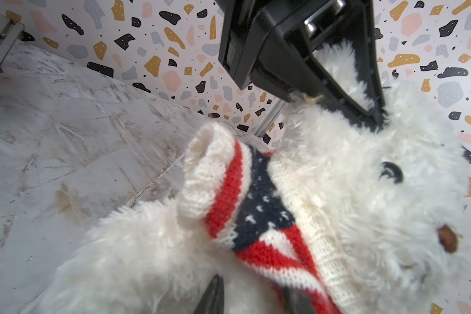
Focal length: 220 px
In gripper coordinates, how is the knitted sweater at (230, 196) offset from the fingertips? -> left 0.8 centimetres, then up 3.8 centimetres, then forward 0.8 centimetres
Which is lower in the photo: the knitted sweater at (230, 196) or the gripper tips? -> the gripper tips
